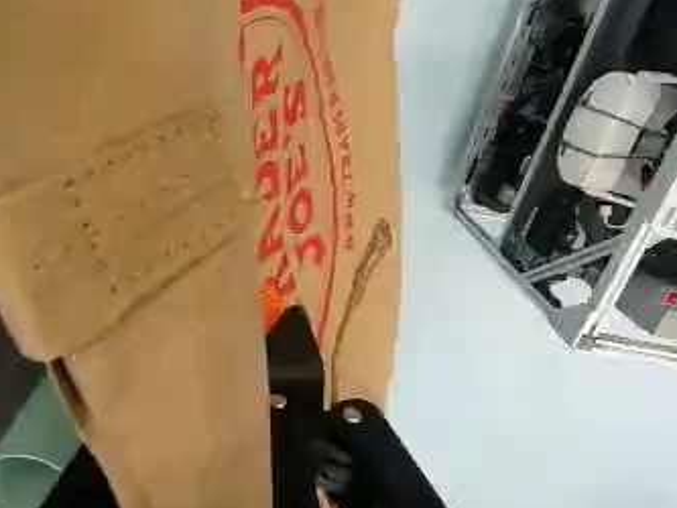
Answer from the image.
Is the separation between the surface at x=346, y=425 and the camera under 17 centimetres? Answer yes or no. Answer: yes
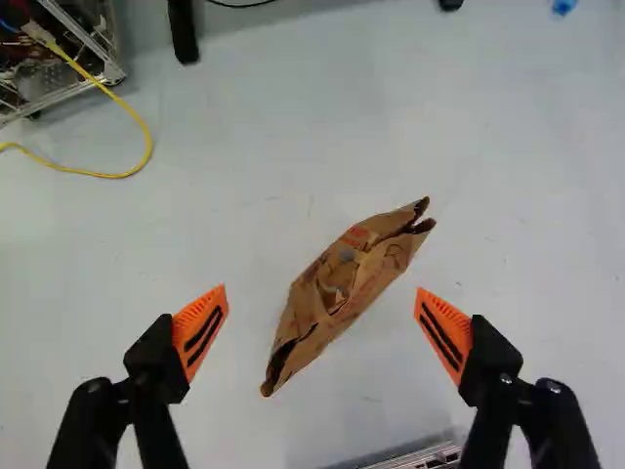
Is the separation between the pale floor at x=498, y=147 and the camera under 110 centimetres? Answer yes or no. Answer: yes
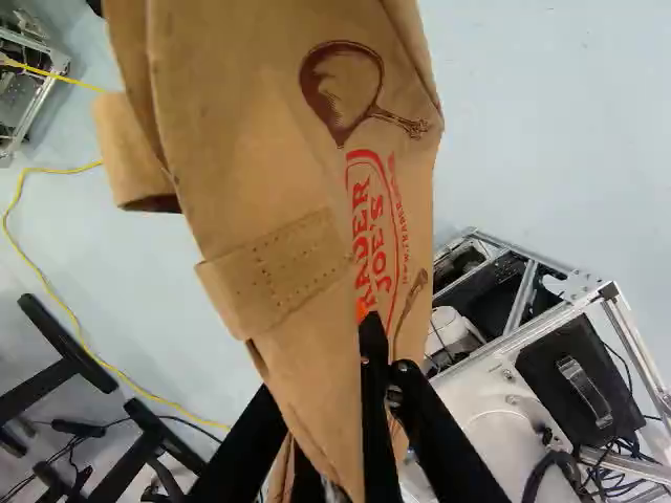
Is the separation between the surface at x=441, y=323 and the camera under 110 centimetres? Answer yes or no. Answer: yes
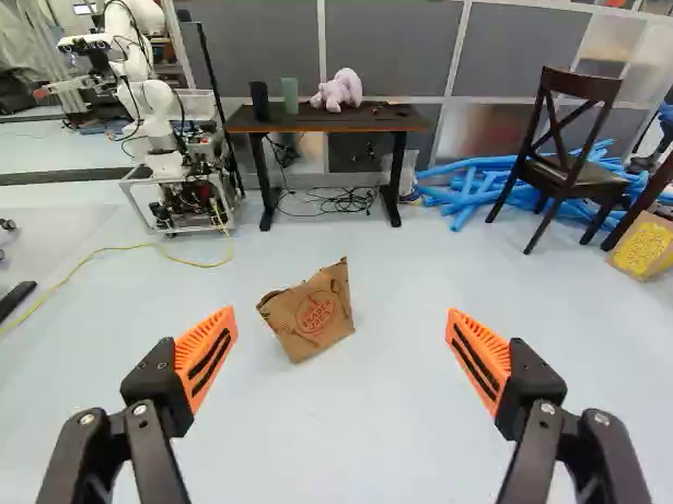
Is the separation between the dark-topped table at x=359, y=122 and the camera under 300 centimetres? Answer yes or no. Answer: yes
